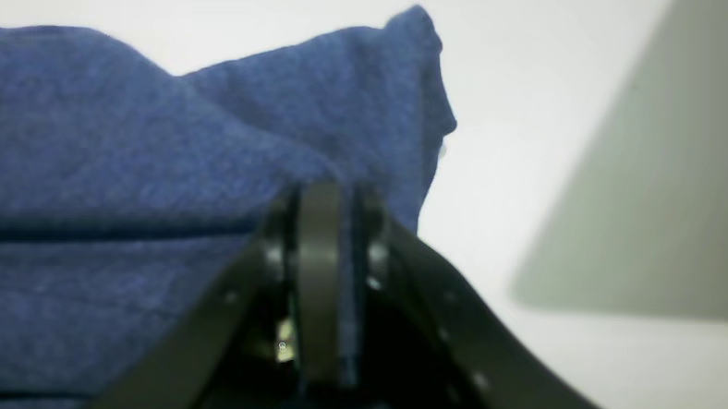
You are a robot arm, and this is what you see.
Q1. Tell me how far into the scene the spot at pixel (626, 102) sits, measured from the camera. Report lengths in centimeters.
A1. 18.6 centimeters

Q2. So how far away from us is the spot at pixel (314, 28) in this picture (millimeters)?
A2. 169 millimeters

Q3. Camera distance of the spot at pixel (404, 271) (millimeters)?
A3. 89 millimeters

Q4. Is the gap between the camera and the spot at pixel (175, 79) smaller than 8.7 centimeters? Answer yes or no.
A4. No

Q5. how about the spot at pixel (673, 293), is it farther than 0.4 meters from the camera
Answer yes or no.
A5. No

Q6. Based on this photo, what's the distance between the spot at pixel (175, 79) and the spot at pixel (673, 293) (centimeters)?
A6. 17.3 centimeters

